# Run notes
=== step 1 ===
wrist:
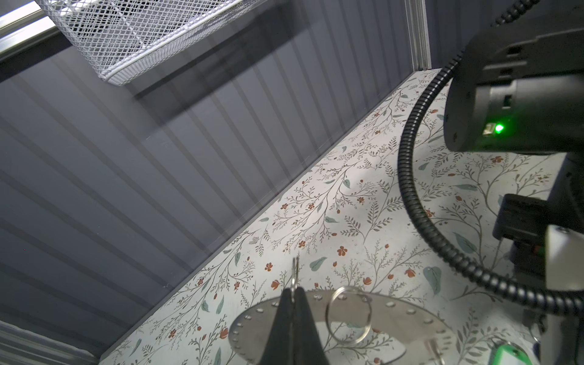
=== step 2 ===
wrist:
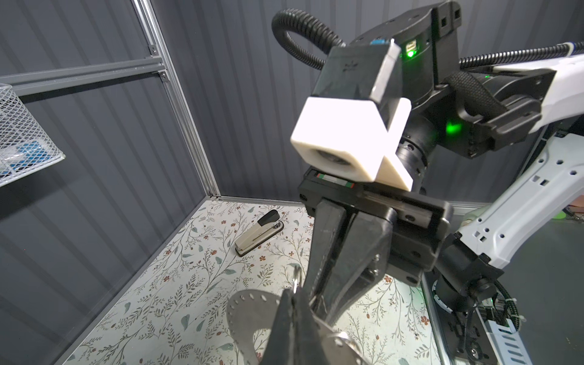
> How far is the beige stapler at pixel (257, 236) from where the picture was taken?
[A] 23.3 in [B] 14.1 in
A
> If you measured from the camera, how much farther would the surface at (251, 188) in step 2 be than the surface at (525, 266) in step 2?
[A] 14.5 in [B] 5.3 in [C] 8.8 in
A
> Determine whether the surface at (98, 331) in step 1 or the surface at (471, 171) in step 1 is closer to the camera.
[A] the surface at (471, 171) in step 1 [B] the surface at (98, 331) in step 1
A
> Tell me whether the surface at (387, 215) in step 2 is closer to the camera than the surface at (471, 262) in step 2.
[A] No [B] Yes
B
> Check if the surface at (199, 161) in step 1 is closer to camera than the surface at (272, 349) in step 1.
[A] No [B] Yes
A
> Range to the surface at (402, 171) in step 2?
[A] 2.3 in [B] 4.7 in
B
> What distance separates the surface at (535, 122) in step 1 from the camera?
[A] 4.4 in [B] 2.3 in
A
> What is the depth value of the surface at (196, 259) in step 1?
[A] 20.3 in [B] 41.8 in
A
